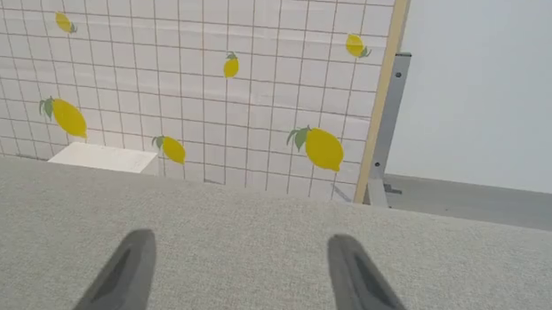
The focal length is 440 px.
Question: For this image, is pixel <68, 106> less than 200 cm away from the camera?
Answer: yes

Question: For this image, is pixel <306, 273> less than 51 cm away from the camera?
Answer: yes

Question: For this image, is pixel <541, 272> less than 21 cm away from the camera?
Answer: no

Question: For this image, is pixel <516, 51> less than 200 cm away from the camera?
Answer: yes

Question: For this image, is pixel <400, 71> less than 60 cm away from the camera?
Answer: no

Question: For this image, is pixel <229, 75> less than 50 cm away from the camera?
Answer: no

